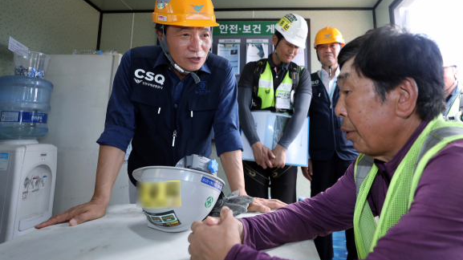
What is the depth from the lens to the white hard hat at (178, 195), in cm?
67.3
